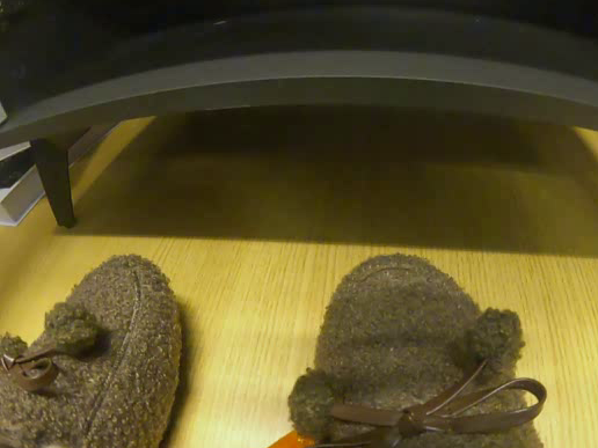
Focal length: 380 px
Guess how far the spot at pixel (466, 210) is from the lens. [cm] roughly 23.8 cm
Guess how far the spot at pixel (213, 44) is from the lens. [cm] roughly 22.9 cm
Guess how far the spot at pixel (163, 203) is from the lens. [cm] roughly 28.1 cm
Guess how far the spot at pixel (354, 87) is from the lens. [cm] roughly 14.5 cm
